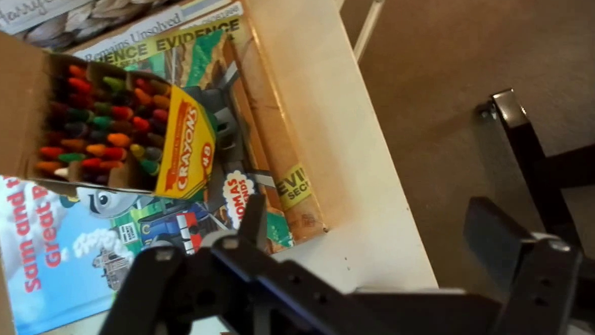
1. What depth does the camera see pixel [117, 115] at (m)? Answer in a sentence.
Its depth is about 0.222 m.
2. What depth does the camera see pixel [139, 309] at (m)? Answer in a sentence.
Its depth is about 0.086 m.
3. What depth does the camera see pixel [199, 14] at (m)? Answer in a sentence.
Its depth is about 0.346 m.
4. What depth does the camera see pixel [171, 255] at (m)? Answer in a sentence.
Its depth is about 0.106 m.
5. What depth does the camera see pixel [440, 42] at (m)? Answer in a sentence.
Its depth is about 1.434 m.
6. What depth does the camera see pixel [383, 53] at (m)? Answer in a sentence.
Its depth is about 1.456 m.
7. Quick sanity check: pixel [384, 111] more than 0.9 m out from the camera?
yes
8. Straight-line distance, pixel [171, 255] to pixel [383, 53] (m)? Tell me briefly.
Estimated: 1.479 m.
